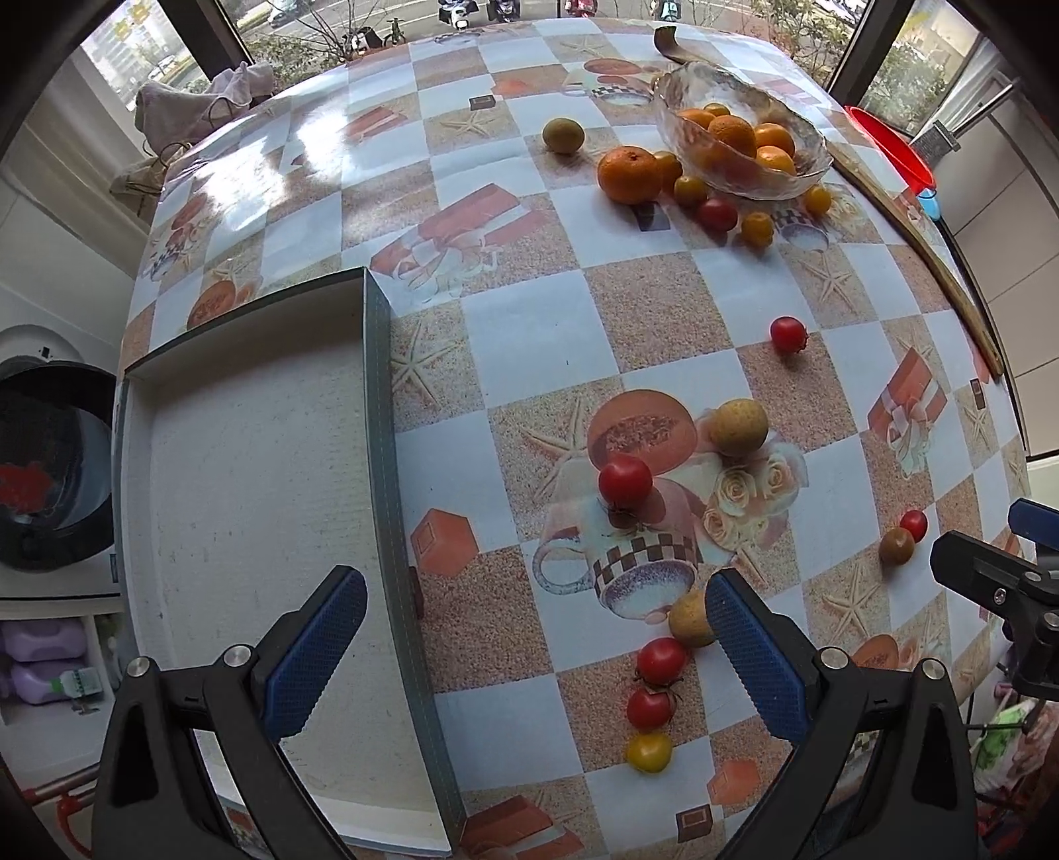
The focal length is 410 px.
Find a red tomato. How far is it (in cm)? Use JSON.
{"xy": [627, 481], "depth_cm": 16.5}
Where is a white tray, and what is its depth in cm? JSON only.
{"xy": [248, 437], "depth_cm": 19.0}
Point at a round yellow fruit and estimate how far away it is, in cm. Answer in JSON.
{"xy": [564, 135], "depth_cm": 20.2}
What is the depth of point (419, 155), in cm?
22.5
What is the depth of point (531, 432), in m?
0.188
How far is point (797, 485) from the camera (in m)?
0.177
